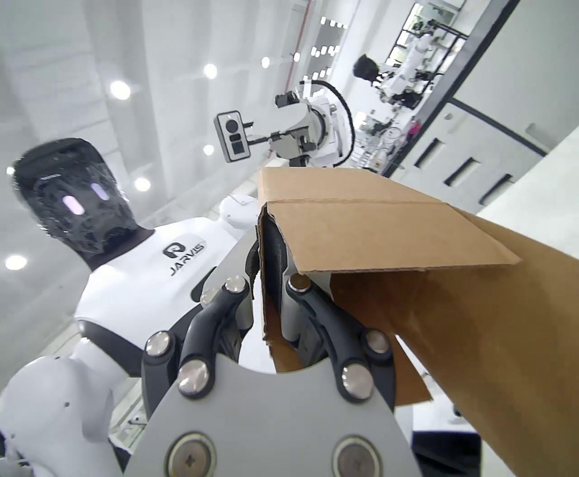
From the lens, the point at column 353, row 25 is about 494 centimeters away.
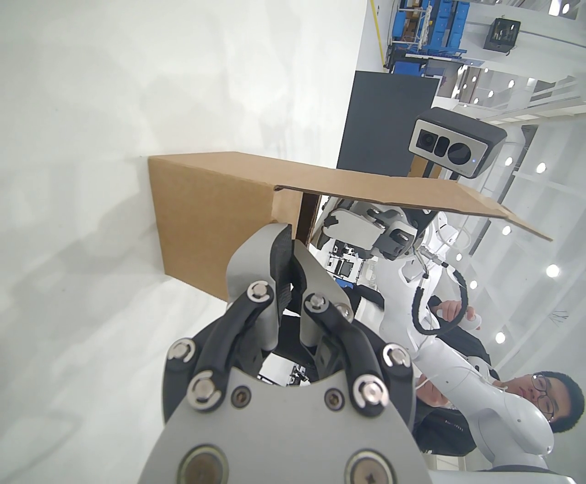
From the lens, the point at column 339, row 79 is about 37 centimeters away.
